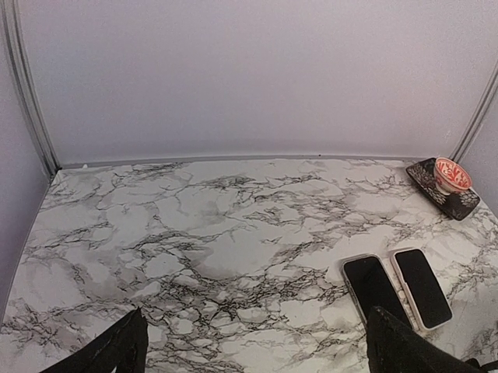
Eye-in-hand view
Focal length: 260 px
Question: How close are the fingertips to the phone at x=426, y=297, distance-wise (cm)?
Answer: ~38.6 cm.

